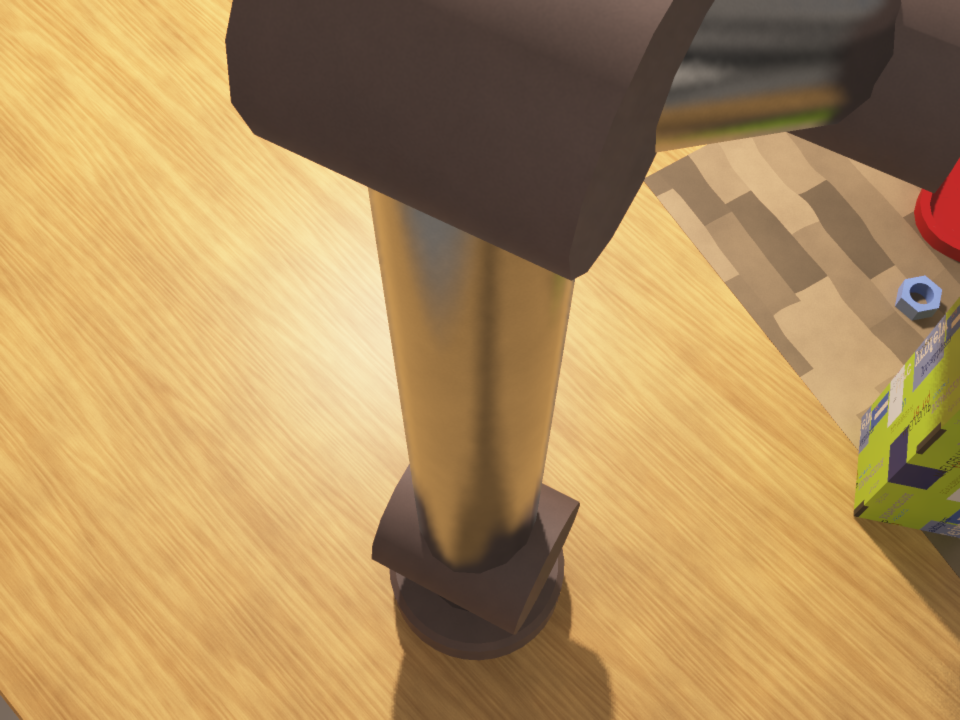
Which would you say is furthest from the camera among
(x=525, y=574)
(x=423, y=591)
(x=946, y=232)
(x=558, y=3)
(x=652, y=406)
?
(x=946, y=232)

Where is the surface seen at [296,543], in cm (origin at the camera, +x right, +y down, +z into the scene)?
(-11.6, 11.6, 73.1)

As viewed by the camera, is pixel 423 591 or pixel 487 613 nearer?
pixel 487 613

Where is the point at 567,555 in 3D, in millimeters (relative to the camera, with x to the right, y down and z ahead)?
(55, 123, 728)

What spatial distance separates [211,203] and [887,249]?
0.485 m

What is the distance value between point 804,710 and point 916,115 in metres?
0.457

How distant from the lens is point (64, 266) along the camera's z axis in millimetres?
814

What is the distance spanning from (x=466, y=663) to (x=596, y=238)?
1.567ft

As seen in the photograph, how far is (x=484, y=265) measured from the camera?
304 mm

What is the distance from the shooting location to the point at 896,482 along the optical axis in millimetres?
674

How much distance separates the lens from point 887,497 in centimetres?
69.7

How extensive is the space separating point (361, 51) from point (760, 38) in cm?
10.8

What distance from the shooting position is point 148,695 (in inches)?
27.21

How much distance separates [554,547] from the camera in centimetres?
60.4

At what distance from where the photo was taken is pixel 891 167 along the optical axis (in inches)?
14.01

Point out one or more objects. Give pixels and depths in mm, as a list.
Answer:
- nut (920, 288): 800 mm

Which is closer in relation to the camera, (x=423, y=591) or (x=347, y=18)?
(x=347, y=18)

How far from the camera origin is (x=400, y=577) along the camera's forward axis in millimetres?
686
